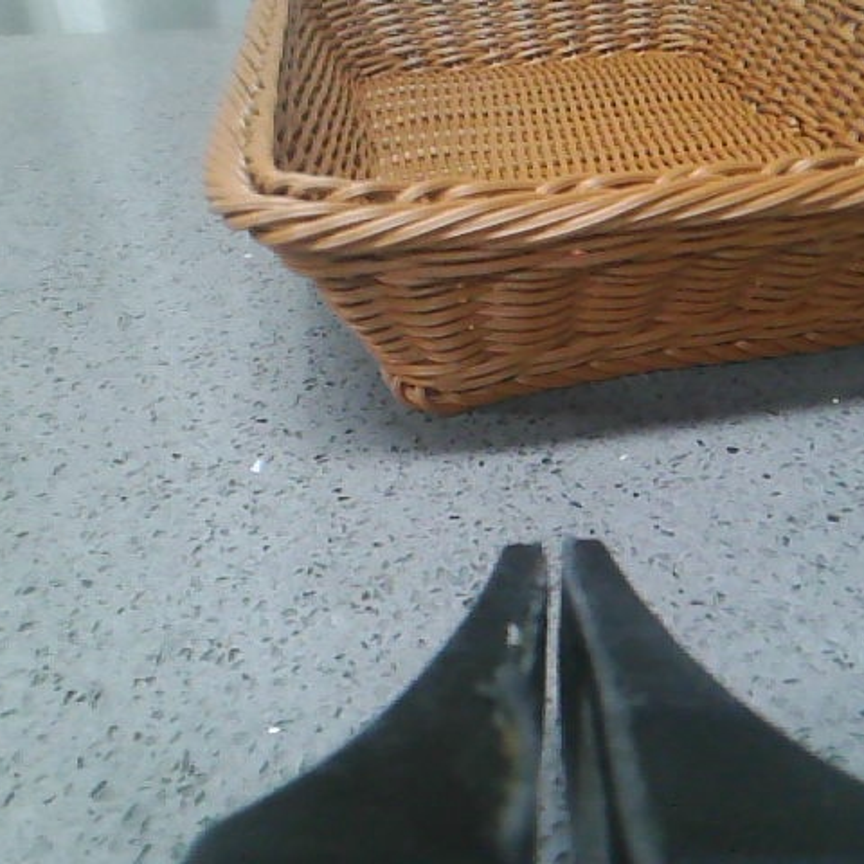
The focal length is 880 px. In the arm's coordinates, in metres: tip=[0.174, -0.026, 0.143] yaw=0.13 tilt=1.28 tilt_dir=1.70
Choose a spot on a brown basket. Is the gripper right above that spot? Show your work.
Brown basket: at (656, 270)
Spot straight below the gripper: (537, 800)
Offset right in the picture ~ 0.023 m
Offset up in the picture ~ 0.094 m
Picture right, in the arm's axes = (cos(yaw), sin(yaw)) = (cos(0.13), sin(0.13)) = (0.992, 0.130)
Picture up, in the arm's axes = (-sin(yaw), cos(yaw)) = (-0.130, 0.992)
Move = offset right * picture right + offset up * picture up = 0.023 * (0.992, 0.130) + 0.094 * (-0.130, 0.992) = (0.011, 0.096) m
New position = tip + move = (0.174, -0.026) + (0.011, 0.096) = (0.185, 0.070) m
Distance to move = sqrt(0.011**2 + 0.096**2) = 0.097 m
Lined up (within 0.02 m)? 0.097 >= 0.02, so no
